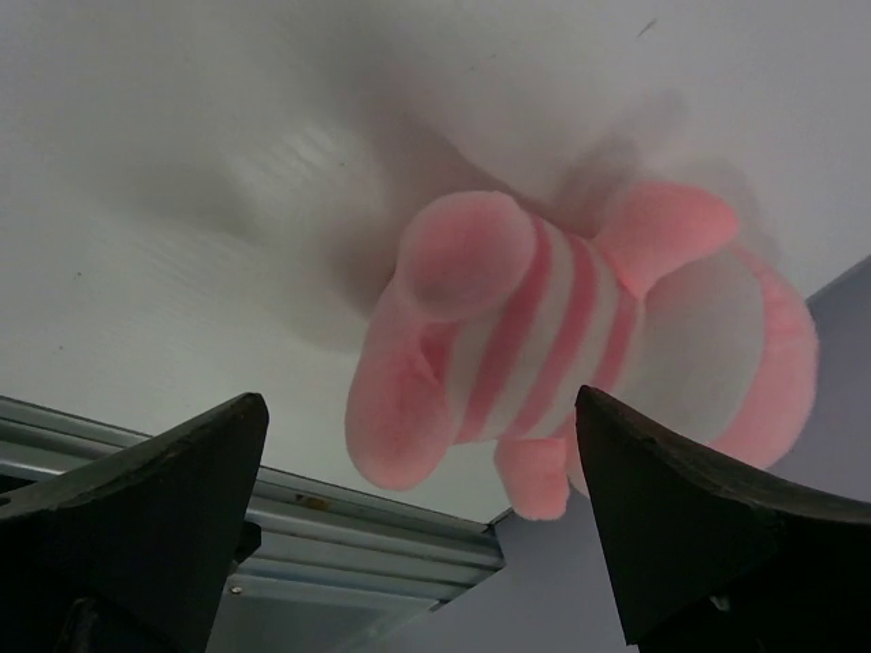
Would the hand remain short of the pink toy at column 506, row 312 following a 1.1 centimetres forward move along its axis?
yes

